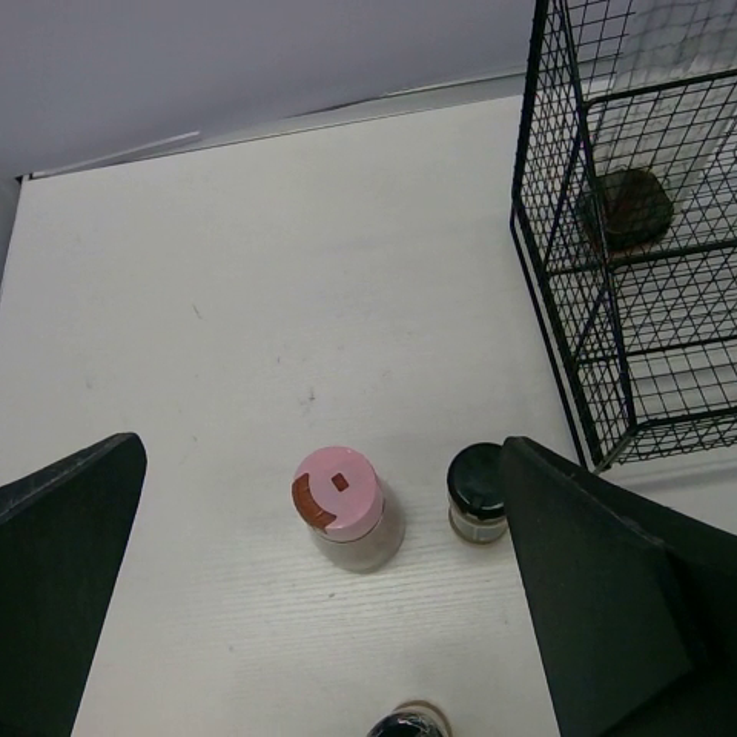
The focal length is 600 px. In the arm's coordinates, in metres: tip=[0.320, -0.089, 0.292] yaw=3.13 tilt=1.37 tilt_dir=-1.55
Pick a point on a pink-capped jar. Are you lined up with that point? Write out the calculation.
Pink-capped jar: at (343, 502)
Going straight down, the gripper lands at: (394, 597)
Offset right in the picture ≈ -0.019 m
Offset up in the picture ≈ 0.034 m
Picture right, in the arm's axes = (cos(yaw), sin(yaw)) = (cos(3.13), sin(3.13)) = (-1.000, 0.012)
Picture up, in the arm's axes = (-sin(yaw), cos(yaw)) = (-0.012, -1.000)
Move = offset right · picture right + offset up · picture up = -0.019 · (-1.000, 0.012) + 0.034 · (-0.012, -1.000) = (0.019, -0.034) m
Target = tip + move = (0.320, -0.089) + (0.019, -0.034) = (0.339, -0.123) m
Distance to move = √(0.019² + (-0.034)²) = 0.039 m
Lined up (within 0.02 m)? 0.039 ≥ 0.02, so no
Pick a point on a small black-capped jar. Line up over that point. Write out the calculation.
Small black-capped jar: at (476, 489)
Going straight down, the gripper lands at: (394, 597)
Offset right in the picture ≈ 0.051 m
Offset up in the picture ≈ 0.040 m
Picture right, in the arm's axes = (cos(yaw), sin(yaw)) = (cos(3.13), sin(3.13)) = (-1.000, 0.012)
Picture up, in the arm's axes = (-sin(yaw), cos(yaw)) = (-0.012, -1.000)
Move = offset right · picture right + offset up · picture up = 0.051 · (-1.000, 0.012) + 0.040 · (-0.012, -1.000) = (-0.051, -0.039) m
Target = tip + move = (0.320, -0.089) + (-0.051, -0.039) = (0.269, -0.128) m
Distance to move = √((-0.051)² + (-0.039)²) = 0.064 m
Lined up before moving (within 0.02 m)? 0.064 ≥ 0.02, so no
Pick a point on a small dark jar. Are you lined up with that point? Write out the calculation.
Small dark jar: at (627, 206)
Going straight down, the gripper lands at: (394, 597)
Offset right in the picture ≈ 0.172 m
Offset up in the picture ≈ 0.240 m
Picture right, in the arm's axes = (cos(yaw), sin(yaw)) = (cos(3.13), sin(3.13)) = (-1.000, 0.012)
Picture up, in the arm's axes = (-sin(yaw), cos(yaw)) = (-0.012, -1.000)
Move = offset right · picture right + offset up · picture up = 0.172 · (-1.000, 0.012) + 0.240 · (-0.012, -1.000) = (-0.175, -0.238) m
Target = tip + move = (0.320, -0.089) + (-0.175, -0.238) = (0.145, -0.327) m
Distance to move = √((-0.175)² + (-0.238)²) = 0.295 m
Lined up (within 0.02 m)? 0.295 ≥ 0.02, so no
